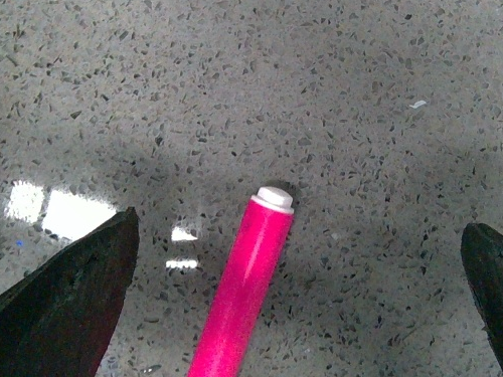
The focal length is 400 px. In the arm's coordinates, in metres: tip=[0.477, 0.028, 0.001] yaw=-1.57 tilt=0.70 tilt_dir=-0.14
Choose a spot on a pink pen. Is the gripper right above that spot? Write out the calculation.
Pink pen: at (240, 294)
Going straight down, the gripper lands at: (284, 225)
Gap right in the image ≈ -0.012 m
Gap up in the image ≈ -0.021 m
Image right, in the arm's axes = (cos(yaw), sin(yaw)) = (cos(-1.57), sin(-1.57)) = (0.001, -1.000)
Image up, in the arm's axes = (-sin(yaw), cos(yaw)) = (1.000, 0.001)
Move = gap right × image right + gap up × image up = -0.012 × (0.001, -1.000) + (-0.021) × (1.000, 0.001) = (-0.021, 0.012) m
Goal = tip + move = (0.477, 0.028) + (-0.021, 0.012) = (0.456, 0.040) m
Distance to move = √((-0.021)² + 0.012²) = 0.024 m
Lined up (within 0.02 m)? 0.024 ≥ 0.02, so no
